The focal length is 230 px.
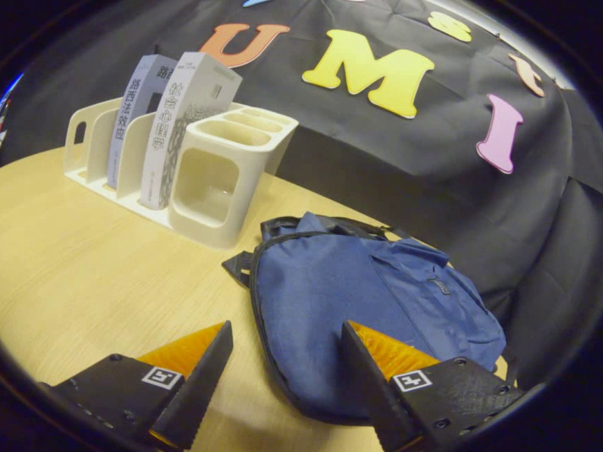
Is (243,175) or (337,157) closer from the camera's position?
(243,175)

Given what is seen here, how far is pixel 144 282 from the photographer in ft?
0.65

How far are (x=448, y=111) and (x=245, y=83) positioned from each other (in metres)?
0.64

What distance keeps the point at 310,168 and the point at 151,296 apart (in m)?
0.59

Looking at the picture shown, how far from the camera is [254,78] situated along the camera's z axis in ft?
1.90

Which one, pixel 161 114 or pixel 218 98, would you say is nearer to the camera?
pixel 161 114

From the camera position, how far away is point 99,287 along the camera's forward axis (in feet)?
0.53

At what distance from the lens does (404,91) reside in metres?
0.51

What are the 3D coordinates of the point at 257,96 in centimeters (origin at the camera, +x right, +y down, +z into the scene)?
(-12.8, -47.2, 60.1)

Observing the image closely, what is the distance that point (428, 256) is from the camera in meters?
0.34

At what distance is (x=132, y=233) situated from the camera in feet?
0.83

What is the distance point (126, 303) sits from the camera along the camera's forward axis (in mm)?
166

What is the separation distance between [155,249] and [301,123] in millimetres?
558

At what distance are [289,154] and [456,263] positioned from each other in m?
0.70

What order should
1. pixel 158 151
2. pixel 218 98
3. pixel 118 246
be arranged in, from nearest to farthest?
pixel 118 246
pixel 158 151
pixel 218 98

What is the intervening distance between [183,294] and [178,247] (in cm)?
8.9

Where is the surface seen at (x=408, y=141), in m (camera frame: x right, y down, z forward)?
(0.307, -0.281, 0.560)

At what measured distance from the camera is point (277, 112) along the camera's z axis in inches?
23.98

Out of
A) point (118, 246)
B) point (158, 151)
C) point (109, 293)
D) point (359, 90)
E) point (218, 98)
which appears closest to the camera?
point (109, 293)

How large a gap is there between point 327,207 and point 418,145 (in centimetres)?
34.6

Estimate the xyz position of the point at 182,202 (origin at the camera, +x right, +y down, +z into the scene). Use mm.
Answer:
(-169, -43, 294)

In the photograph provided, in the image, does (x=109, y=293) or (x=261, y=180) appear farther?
(x=261, y=180)

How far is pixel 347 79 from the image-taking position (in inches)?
21.06
